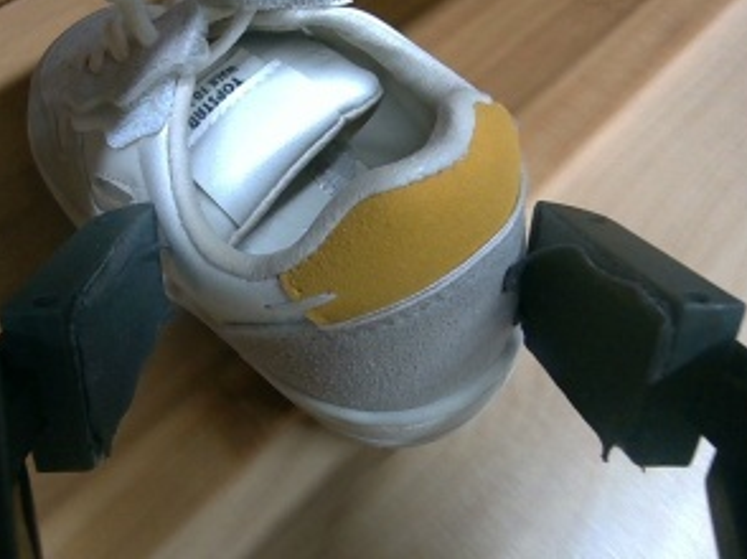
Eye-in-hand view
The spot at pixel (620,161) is 0 cm above the shelf.
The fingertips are 5 cm off the shelf.
